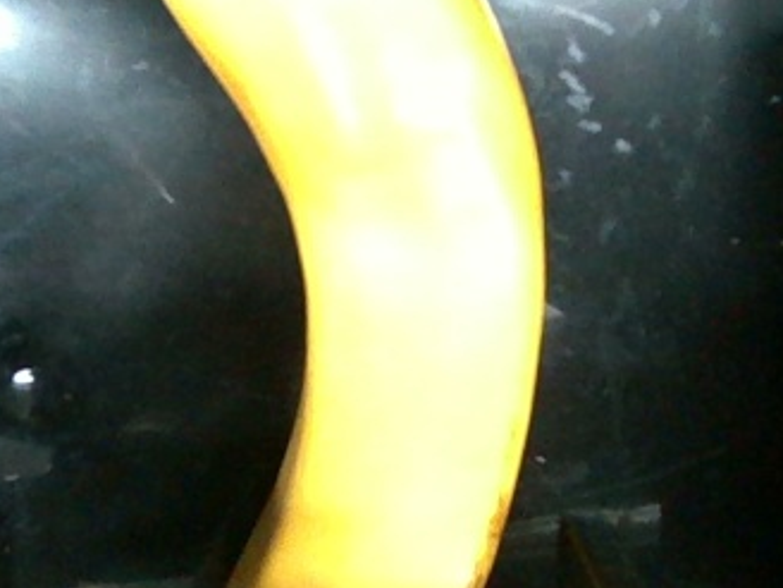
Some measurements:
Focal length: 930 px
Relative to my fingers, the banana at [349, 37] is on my right.
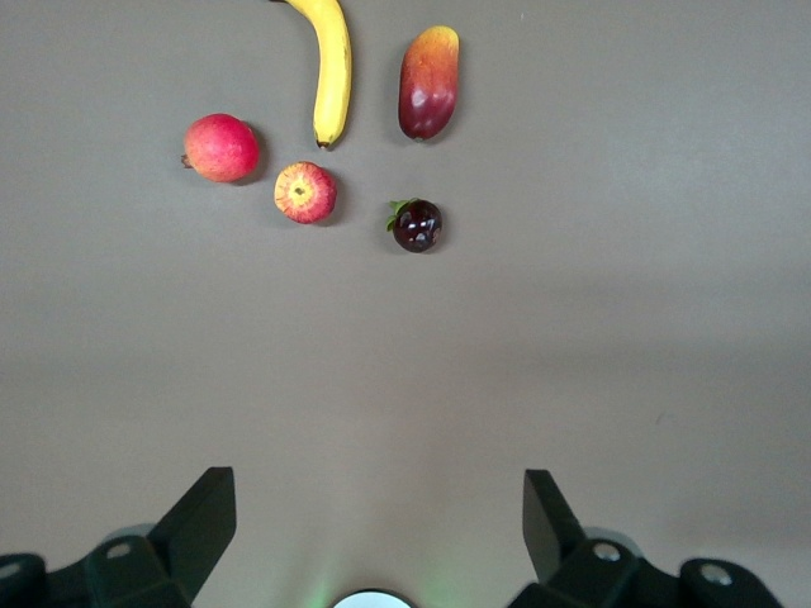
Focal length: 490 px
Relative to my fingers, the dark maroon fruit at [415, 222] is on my right.
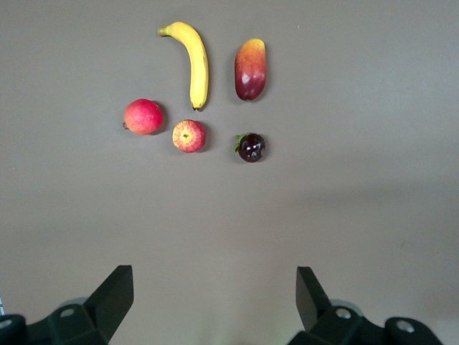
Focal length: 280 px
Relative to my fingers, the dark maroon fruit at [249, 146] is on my right.
